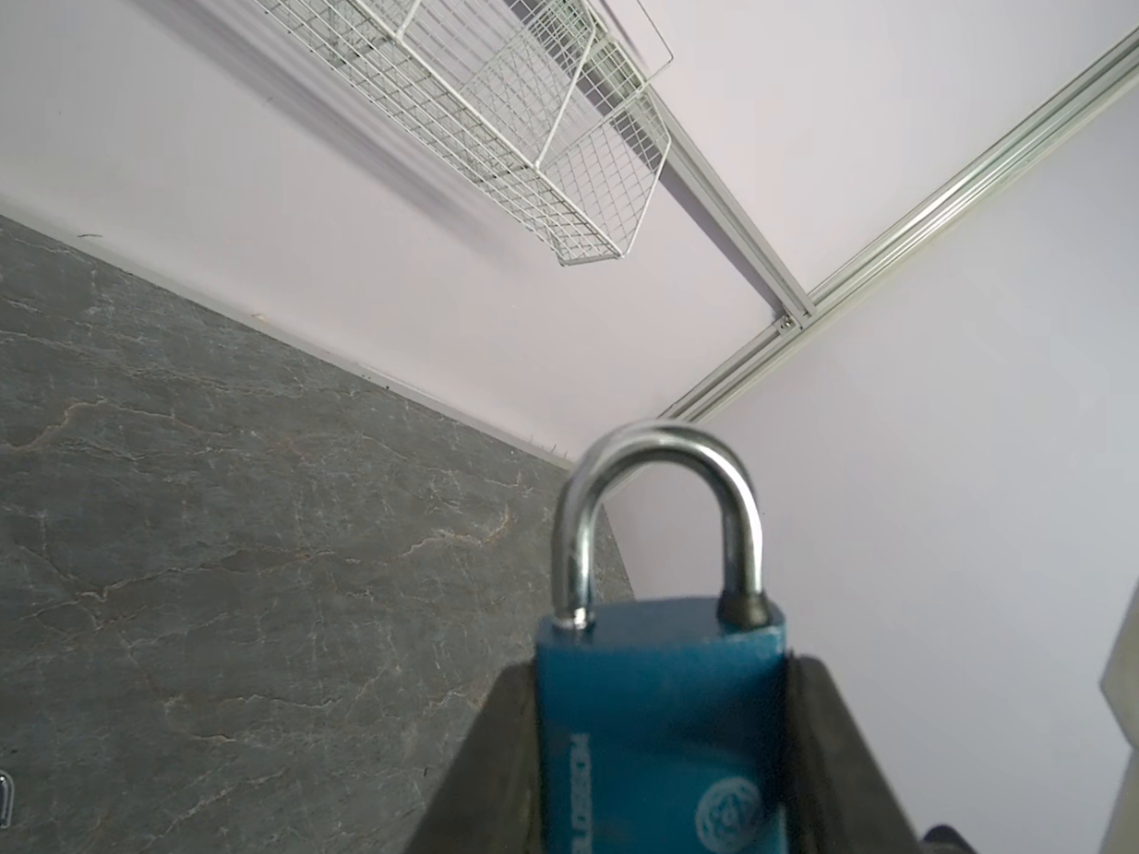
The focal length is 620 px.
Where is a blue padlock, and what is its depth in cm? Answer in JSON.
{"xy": [658, 673], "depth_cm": 8.3}
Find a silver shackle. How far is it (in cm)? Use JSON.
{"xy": [640, 443], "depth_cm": 9.4}
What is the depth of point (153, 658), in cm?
34.4
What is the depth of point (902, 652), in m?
0.69
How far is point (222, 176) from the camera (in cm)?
50.4
